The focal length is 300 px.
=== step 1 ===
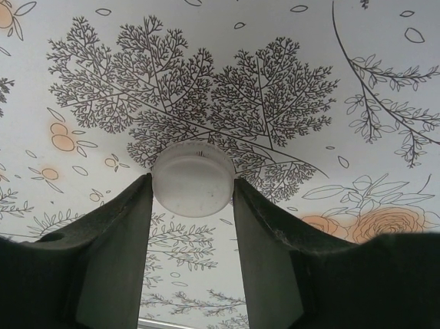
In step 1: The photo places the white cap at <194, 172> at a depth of 13.6 cm.
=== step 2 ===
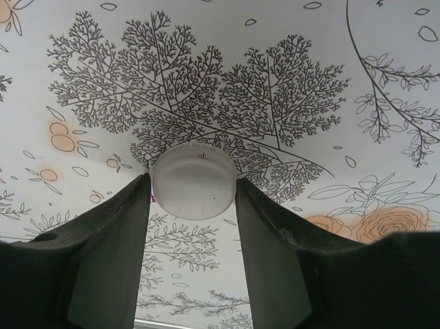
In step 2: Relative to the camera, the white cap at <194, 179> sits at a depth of 13.4 cm.
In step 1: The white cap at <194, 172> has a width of 3.8 cm.
